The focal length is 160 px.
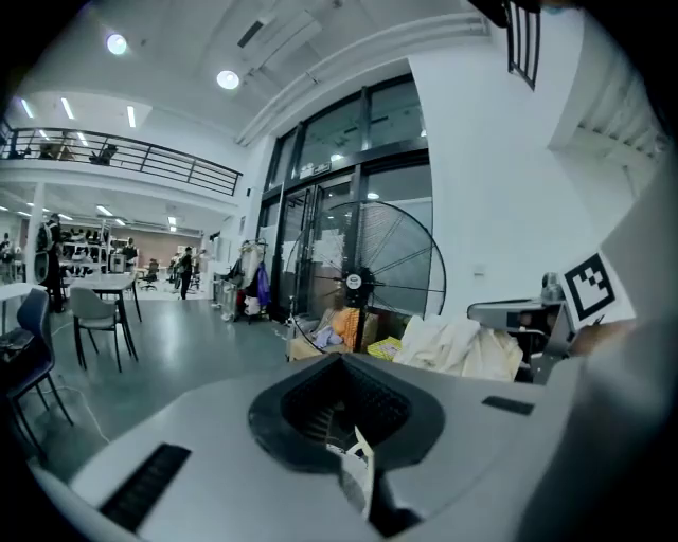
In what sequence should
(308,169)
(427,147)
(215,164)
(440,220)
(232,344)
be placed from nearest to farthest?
(440,220), (427,147), (232,344), (308,169), (215,164)

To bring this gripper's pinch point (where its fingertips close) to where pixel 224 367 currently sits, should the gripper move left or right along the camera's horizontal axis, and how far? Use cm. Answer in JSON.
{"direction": "left", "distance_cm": 116.5}

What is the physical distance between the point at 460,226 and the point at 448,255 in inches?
9.99

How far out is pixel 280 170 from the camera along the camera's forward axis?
3.30 metres

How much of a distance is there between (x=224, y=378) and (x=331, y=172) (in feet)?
9.37

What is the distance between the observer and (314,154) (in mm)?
2660

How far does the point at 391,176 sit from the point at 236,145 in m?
4.92

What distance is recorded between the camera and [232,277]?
323.4 cm

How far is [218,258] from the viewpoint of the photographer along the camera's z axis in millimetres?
3925

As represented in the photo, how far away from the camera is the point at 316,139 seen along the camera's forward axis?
2666 mm

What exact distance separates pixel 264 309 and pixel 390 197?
2771 mm

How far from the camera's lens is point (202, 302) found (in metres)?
3.30

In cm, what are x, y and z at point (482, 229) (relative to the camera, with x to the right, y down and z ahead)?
(109.3, -33.6, 93.2)

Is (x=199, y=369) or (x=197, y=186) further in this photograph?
(x=197, y=186)

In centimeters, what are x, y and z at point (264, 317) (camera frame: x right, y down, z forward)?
(-143.2, 85.9, 296.0)

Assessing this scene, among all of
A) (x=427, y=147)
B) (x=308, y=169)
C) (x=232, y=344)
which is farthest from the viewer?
(x=308, y=169)

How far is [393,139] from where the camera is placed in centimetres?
175.8

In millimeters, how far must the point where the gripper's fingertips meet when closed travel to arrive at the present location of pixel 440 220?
1391

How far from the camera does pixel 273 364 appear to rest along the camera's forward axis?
61.21 inches

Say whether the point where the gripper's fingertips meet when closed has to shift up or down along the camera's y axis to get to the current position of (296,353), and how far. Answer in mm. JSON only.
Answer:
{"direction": "down", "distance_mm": 599}

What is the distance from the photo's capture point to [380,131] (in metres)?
1.88

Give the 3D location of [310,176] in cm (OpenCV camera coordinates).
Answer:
(-42.1, -160.3, 236.8)

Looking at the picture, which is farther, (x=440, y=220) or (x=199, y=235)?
(x=199, y=235)

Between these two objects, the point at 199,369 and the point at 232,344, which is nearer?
the point at 199,369

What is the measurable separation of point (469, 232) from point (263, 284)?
2.86 m

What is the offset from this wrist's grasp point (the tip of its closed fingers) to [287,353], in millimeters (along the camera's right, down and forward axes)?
(-528, 790, 1451)

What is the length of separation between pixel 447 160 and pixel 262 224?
3673mm
